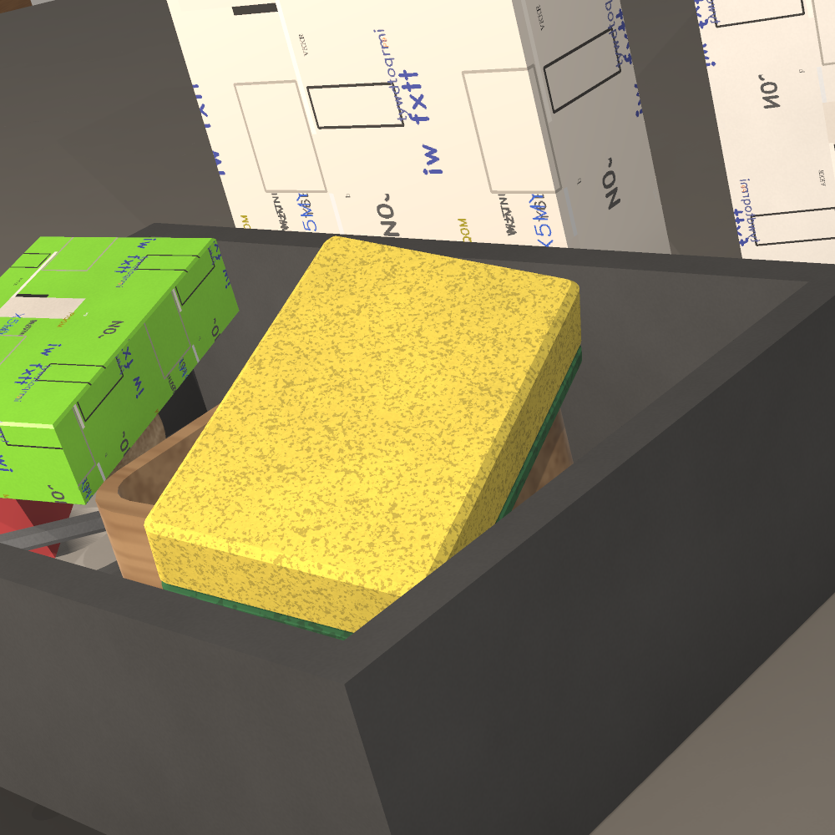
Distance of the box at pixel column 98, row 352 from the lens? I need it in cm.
about 52.6 centimeters

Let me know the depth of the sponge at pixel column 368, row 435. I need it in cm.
about 43.6 centimeters

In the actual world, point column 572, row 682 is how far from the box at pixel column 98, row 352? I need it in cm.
about 19.6 centimeters

